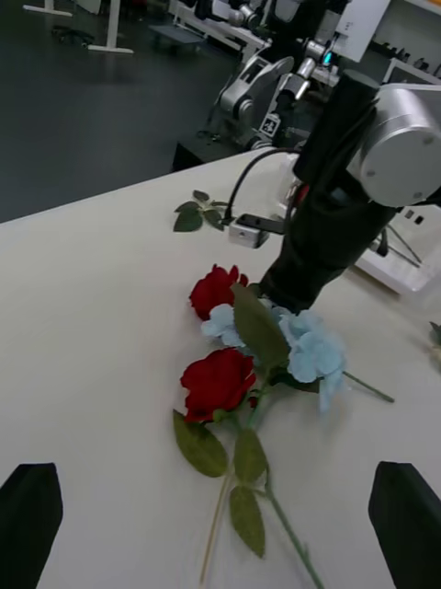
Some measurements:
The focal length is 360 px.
**Is the point at (139, 567) in excess of 0.6m from the lens? Write 1 for yes and 0 for no.**
0

**How far from the camera would you say the point at (77, 86) is?**
Approximately 3.05m.

**In this picture, how far from the camera is the point at (340, 45)?**
Roughly 2.49m.

**What's the distance to the point at (196, 120) from the camera position?**
3.35m from the camera.

**Do you think the point at (299, 88) or the point at (311, 501) is closer to the camera?**
The point at (311, 501), I think.

**What's the distance to the point at (223, 119) from the camera position?**
The point at (223, 119) sits about 2.19m away.

